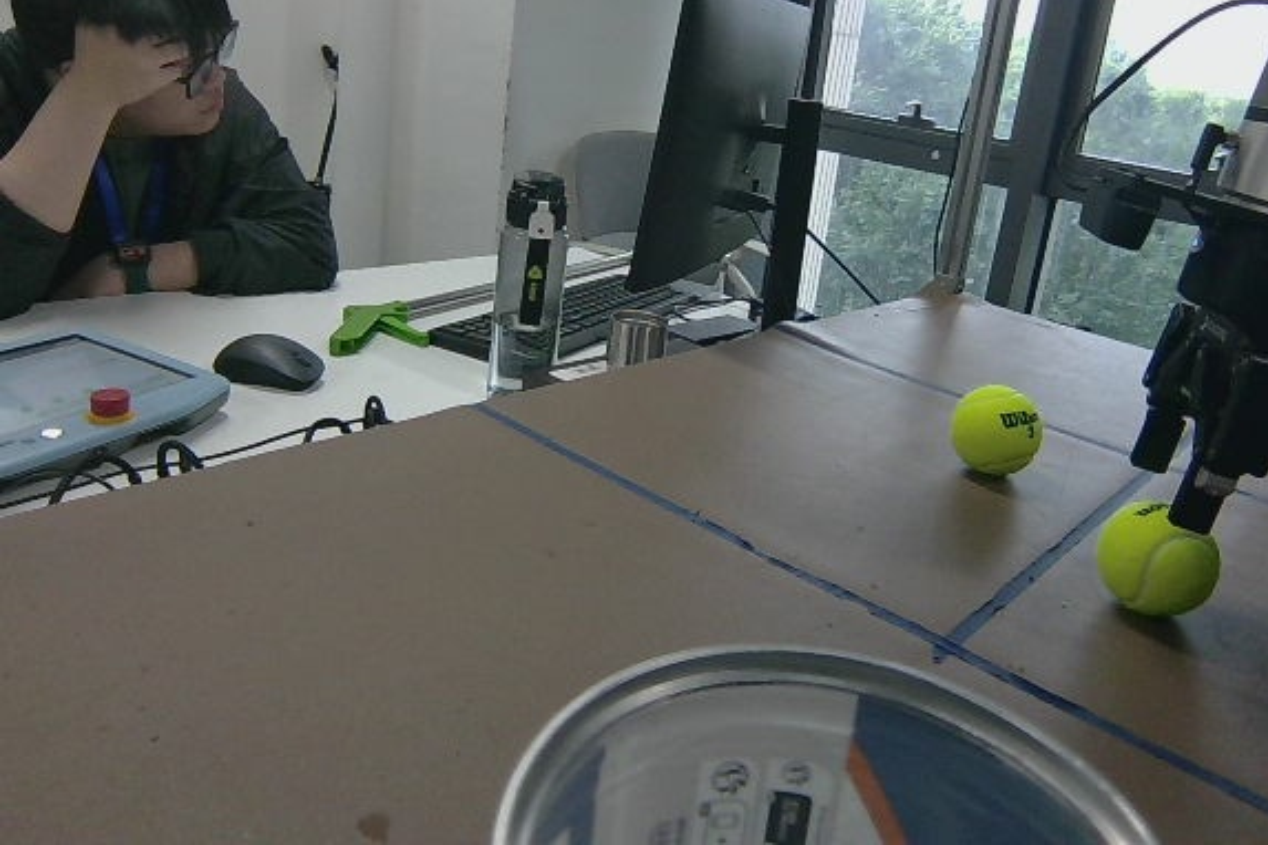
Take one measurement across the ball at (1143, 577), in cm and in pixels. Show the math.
Real span ≈ 5.6 cm
Edges: (1124, 605), (1180, 527)
Span in the image = √((1180 − 1124)² + (605 − 527)²) = 96 px
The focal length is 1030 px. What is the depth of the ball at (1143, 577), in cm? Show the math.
Depth = focal length × real span / span in the image = 1030 × 5.6 / 96 = 60.1 cm
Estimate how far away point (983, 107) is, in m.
1.290
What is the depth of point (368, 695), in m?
0.445
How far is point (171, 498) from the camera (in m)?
0.584
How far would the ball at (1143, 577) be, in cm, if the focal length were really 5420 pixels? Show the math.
Depth = focal length × real span / span in the image = 5420 × 5.6 / 96 = 316.2 cm
